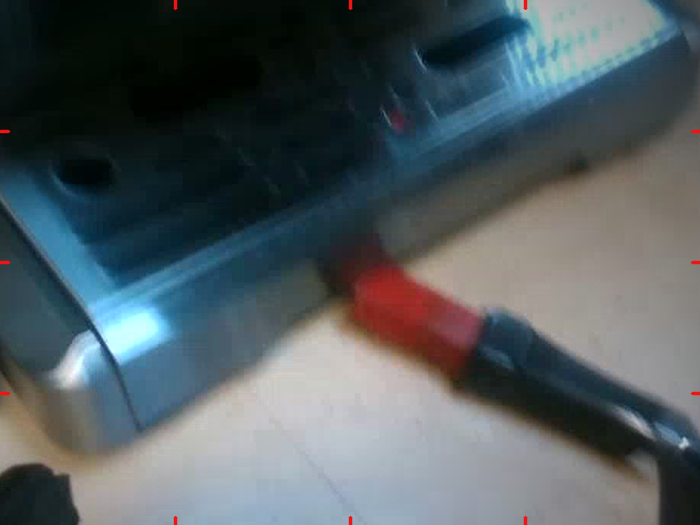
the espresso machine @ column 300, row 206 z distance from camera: 32.4 centimetres
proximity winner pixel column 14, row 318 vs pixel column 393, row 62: pixel column 14, row 318
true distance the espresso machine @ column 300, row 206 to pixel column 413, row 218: 4.6 centimetres
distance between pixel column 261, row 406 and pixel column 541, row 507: 10.6 centimetres
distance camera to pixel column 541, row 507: 32.6 centimetres
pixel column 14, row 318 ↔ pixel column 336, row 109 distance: 14.1 centimetres
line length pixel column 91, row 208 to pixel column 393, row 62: 13.6 centimetres
